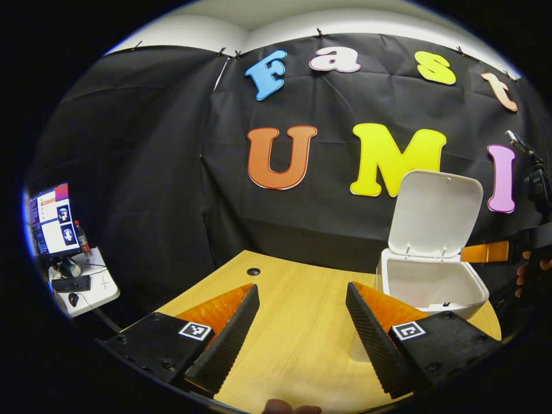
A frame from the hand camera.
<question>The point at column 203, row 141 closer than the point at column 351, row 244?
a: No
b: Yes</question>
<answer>a: No</answer>
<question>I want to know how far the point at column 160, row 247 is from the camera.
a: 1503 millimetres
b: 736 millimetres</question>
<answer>b: 736 millimetres</answer>
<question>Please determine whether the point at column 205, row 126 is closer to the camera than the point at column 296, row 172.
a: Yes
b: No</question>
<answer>b: No</answer>
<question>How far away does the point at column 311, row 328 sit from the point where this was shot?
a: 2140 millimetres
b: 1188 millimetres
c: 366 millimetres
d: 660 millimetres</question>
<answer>c: 366 millimetres</answer>
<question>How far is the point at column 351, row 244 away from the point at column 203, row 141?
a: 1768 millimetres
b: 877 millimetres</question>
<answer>b: 877 millimetres</answer>
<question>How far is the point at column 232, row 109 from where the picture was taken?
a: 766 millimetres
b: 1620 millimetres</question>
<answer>a: 766 millimetres</answer>
